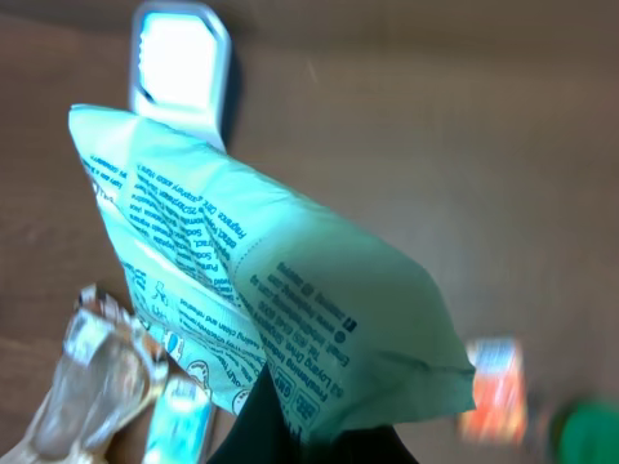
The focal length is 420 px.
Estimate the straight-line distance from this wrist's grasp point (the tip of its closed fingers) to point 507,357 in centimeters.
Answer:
31.2

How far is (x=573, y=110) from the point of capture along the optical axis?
1.355ft

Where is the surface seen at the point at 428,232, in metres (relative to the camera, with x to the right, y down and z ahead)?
(0.118, 0.001, 0.409)

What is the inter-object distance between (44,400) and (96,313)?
107 millimetres

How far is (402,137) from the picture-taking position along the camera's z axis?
1.419 feet

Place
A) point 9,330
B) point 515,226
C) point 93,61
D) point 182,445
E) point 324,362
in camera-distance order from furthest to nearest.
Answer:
point 93,61 → point 9,330 → point 515,226 → point 182,445 → point 324,362

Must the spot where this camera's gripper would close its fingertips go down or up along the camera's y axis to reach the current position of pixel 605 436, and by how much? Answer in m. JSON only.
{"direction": "down", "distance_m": 0.108}

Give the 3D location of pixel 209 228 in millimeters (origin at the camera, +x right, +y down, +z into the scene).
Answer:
(-21, -1, 91)

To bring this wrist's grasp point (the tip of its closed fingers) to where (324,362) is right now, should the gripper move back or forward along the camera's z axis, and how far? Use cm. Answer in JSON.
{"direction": "back", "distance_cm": 2.5}

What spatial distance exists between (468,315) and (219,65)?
13.23 inches

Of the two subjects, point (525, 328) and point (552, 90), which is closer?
point (525, 328)

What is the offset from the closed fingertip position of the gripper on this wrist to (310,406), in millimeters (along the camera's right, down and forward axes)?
(-4, -6, -26)

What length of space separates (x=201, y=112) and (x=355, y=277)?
1.220 feet

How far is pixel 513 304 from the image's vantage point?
0.38 m

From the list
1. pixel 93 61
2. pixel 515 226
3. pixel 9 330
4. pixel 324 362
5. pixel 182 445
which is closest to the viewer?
pixel 324 362

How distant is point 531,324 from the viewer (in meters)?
0.38

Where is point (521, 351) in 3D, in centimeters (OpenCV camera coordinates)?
(19.5, 10.9, 37.4)

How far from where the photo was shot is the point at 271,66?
0.47m

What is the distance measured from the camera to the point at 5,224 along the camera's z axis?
475 millimetres

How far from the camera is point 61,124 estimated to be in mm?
492

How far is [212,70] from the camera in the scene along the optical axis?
0.40m

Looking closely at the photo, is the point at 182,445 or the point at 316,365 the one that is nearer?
the point at 316,365

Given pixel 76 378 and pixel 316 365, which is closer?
pixel 316 365

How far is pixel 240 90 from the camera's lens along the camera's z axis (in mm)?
469

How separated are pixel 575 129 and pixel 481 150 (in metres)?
0.10

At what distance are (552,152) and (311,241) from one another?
0.42m

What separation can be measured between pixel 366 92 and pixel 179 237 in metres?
0.39
